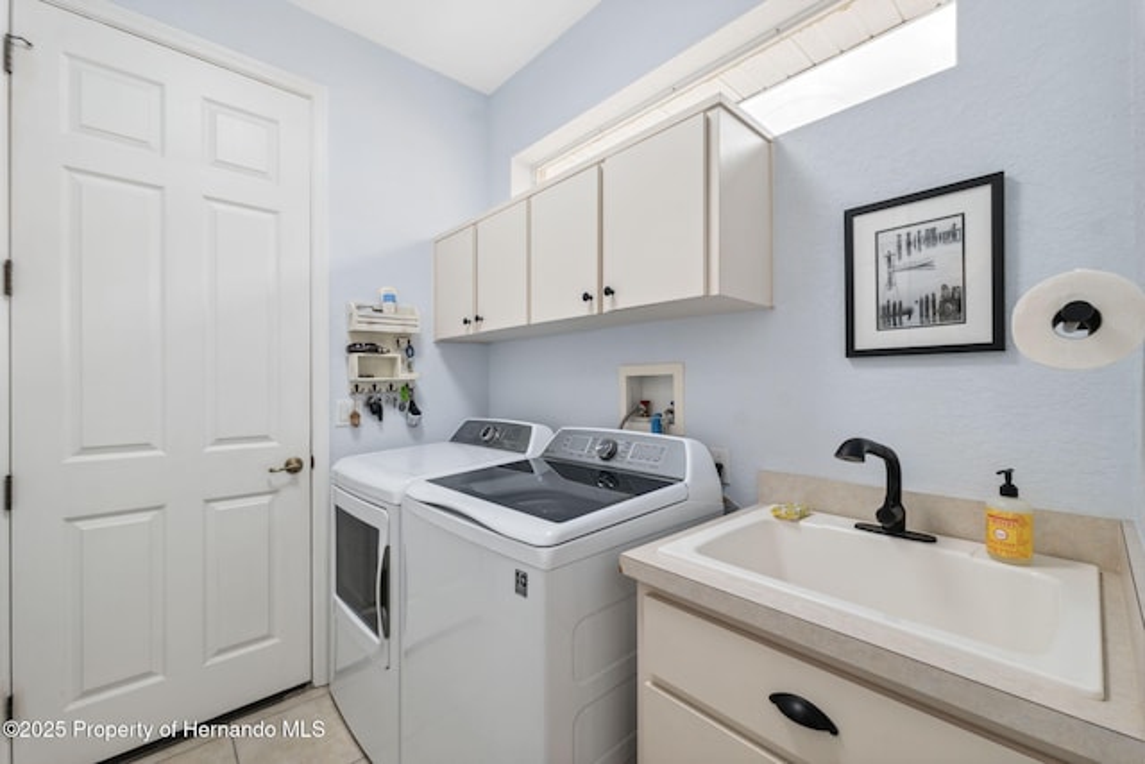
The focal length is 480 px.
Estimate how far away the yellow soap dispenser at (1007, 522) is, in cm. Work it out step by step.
Opposite edges: (1008, 467), (1008, 563)
Real size ≈ 19.7 cm
Apparent size = 563 − 467 = 96 px
Depth = focal length × real size ÷ apparent size = 480 × 19.7 ÷ 96 = 98.5 cm
